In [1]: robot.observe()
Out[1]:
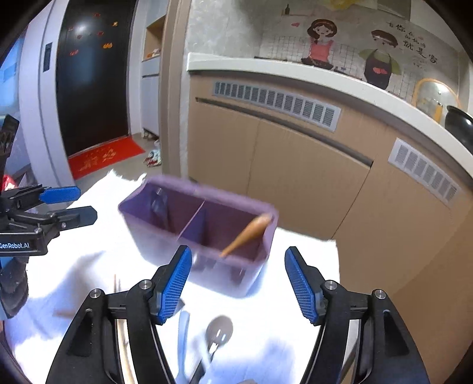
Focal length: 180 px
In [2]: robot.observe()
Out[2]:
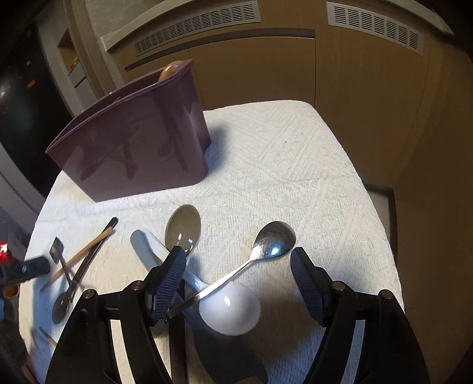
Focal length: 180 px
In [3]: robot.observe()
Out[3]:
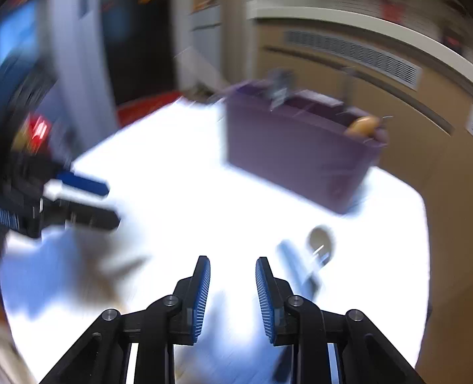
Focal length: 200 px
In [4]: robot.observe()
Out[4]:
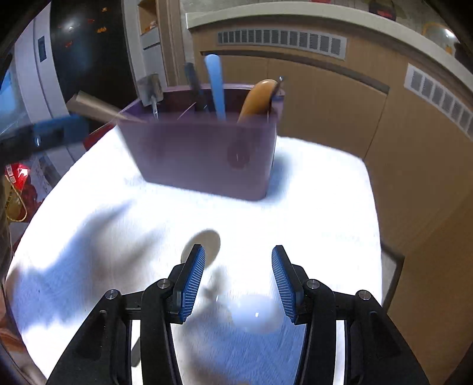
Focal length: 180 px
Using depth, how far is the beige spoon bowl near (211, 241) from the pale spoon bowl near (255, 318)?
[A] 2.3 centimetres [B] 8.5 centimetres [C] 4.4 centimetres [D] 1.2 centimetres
[B]
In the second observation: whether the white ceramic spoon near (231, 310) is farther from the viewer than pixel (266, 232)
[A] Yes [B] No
[B]
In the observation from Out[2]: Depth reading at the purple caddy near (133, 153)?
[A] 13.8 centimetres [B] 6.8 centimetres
[A]
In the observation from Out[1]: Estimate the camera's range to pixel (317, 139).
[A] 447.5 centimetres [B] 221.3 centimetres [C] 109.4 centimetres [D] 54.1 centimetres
[D]
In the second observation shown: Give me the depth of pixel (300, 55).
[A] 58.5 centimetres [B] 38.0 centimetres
[B]
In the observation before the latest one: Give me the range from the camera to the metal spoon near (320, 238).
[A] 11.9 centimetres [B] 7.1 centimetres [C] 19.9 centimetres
[C]
